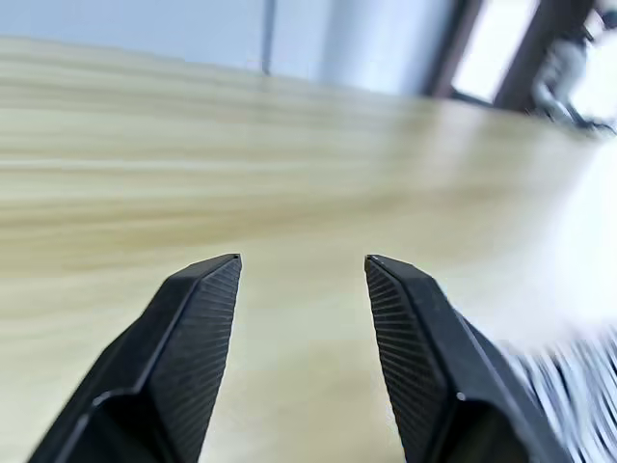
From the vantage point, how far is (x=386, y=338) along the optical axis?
0.079 meters

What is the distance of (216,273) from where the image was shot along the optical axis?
3.10 inches

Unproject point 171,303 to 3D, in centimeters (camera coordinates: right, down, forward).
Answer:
(-3.1, 1.2, 6.4)

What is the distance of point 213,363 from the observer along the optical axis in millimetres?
76

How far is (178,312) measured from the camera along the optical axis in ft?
0.203

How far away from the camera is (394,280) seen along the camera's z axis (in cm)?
7.5

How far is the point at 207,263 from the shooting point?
89 millimetres

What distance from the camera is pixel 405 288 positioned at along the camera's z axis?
7.0cm

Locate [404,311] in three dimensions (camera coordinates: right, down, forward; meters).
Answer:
(0.022, 0.015, 0.067)

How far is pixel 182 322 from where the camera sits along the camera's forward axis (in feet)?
0.199

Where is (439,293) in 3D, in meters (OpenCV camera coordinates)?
(0.030, 0.011, 0.068)

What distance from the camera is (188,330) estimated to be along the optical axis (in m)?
0.062
